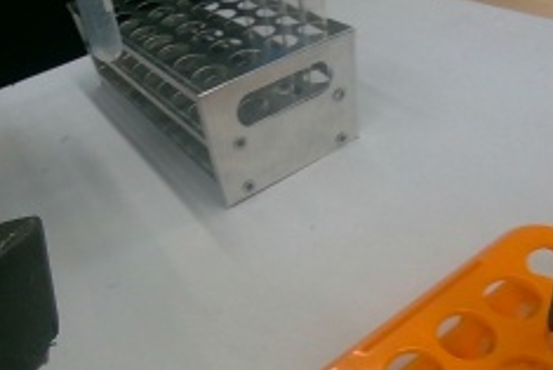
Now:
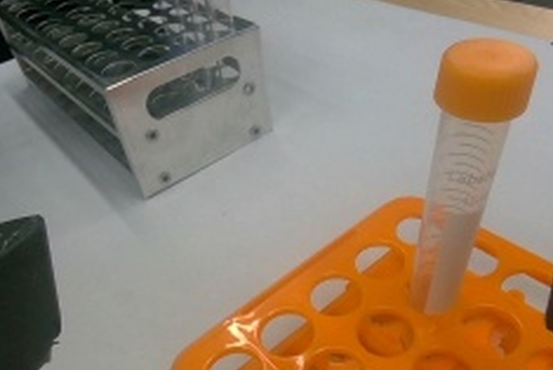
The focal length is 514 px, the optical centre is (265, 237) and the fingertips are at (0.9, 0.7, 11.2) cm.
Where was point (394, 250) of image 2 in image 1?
[528, 286]
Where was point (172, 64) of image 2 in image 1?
[265, 70]
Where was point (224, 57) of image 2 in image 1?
[316, 62]
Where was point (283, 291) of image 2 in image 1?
[407, 326]
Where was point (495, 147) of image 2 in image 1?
out of view
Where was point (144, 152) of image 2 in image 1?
[231, 159]
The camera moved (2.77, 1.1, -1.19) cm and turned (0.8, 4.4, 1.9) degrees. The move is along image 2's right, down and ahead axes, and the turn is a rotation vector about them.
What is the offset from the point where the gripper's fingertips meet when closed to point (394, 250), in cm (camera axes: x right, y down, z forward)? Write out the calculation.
Same point in image 1: (528, 286)
Lens distortion: small
With the camera's turn undone = (528, 286) rotated by (-0.8, -4.4, -1.9) degrees = (482, 284)
Disparity in x = 482 - 394 = 88 px
Pixels from centre = 482 - 265 = 217 px
Depth = (focal length * move right - pixels from centre * move ahead) / disparity = (514 * 2.77 - 217 * (-1.19)) / 88 = (1423.78 - (-258.23)) / 88 = 1682.01 / 88 = 19.1 cm
Right of the camera = (x - centre x) * depth / focal length = (394 - 265) * 19.1 / 514 = 4.8 cm
Down from the camera = (y - centre y) * depth / focal length = (250 - 237) * 19.1 / 514 = 0.5 cm
Offset = (right, down, depth) - fingertips = (4.8, 0.5, 19.1) - (0.9, 0.7, 11.2) = (3.9, -0.2, 7.9) cm
If I closed now, would that point be between the fingertips? no
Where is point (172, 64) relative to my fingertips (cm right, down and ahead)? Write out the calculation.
Same point in image 1: (265, 70)
Lens distortion: small
With the camera's turn undone = (265, 70) rotated by (-0.8, -4.4, -1.9) degrees = (220, 78)
Disparity in x = 220 - 172 = 48 px
Pixels from centre = 220 - 265 = -45 px
Depth = (focal length * move right - pixels from centre * move ahead) / disparity = (514 * 2.77 - (-45) * (-1.19)) / 48 = (1423.78 - 53.55) / 48 = 1370.23 / 48 = 28.5 cm
Right of the camera = (x - centre x) * depth / focal length = (172 - 265) * 28.5 / 514 = -5.2 cm
Down from the camera = (y - centre y) * depth / focal length = (64 - 237) * 28.5 / 514 = -9.6 cm
Offset = (right, down, depth) - fingertips = (-5.2, -9.6, 28.5) - (0.9, 0.7, 11.2) = (-6.1, -10.3, 17.3) cm
If I closed now, would that point be between the fingertips? no
